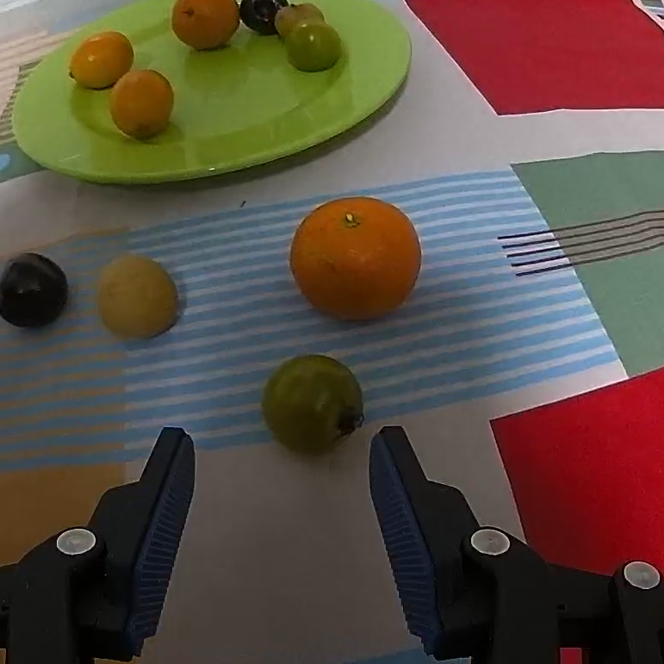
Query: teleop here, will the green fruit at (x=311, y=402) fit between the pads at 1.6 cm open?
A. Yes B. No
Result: B. No
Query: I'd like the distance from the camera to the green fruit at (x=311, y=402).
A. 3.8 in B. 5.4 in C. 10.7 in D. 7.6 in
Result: B. 5.4 in
